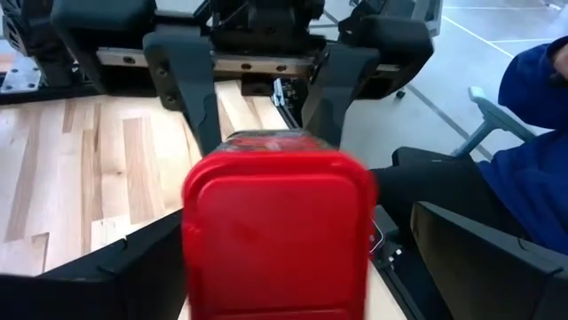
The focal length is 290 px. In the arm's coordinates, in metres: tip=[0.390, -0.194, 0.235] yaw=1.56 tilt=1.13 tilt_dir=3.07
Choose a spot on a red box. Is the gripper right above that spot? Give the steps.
Red box: pixel (279, 204)
Going straight down, the gripper lands: below the image
Error right in the image ≈ -0.016 m
Error up in the image ≈ -0.023 m, ignoring height (the point only appears above the landing spot because of the viewpoint)
Image right, in the arm's axes = (cos(yaw), sin(yaw)) = (cos(1.56), sin(1.56)) = (0.011, 1.000)
Image up, in the arm's axes = (-sin(yaw), cos(yaw)) = (-1.000, 0.011)
Move = error right * image right + error up * image up = -0.016 * (0.011, 1.000) + (-0.023) * (-1.000, 0.011) = (0.023, -0.016) m
New position = tip + move = (0.390, -0.194) + (0.023, -0.016) = (0.413, -0.210) m
Distance to move = sqrt(0.023^2 + (-0.016)^2) = 0.028 m
Lined up (within 0.02 m)? 0.028 >= 0.02, so no
